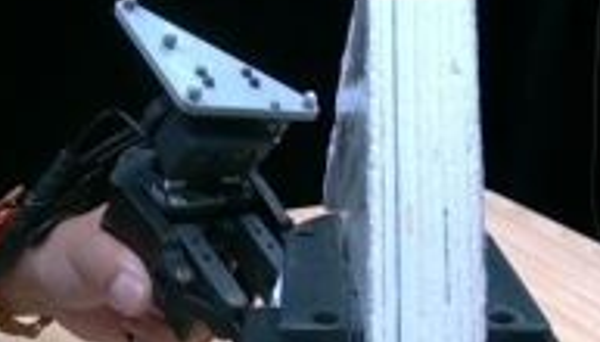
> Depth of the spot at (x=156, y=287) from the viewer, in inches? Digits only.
10.7
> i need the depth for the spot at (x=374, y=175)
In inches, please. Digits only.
2.6
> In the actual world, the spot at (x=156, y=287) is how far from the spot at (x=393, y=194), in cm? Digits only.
22.1
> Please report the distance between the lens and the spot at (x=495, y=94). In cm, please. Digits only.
159.7
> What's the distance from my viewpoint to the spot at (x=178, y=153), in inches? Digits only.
10.6
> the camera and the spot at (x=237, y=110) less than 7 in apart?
No.
